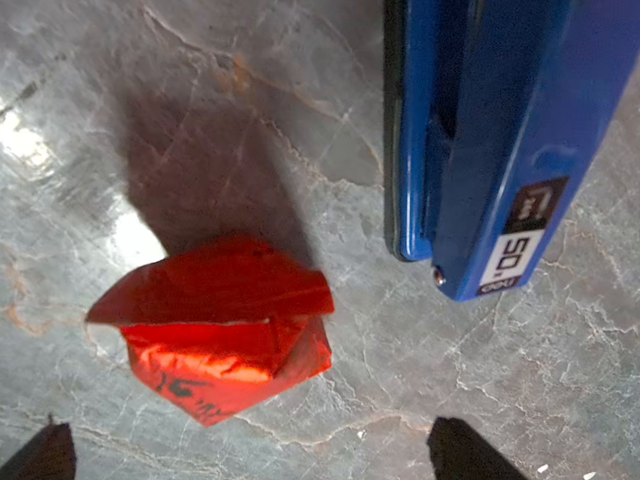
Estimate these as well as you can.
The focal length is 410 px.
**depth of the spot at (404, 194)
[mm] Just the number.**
133

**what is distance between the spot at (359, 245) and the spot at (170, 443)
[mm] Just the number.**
115

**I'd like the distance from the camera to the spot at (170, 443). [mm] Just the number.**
175

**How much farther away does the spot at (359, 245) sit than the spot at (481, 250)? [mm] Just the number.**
37

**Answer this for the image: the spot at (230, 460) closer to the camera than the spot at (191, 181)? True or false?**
False

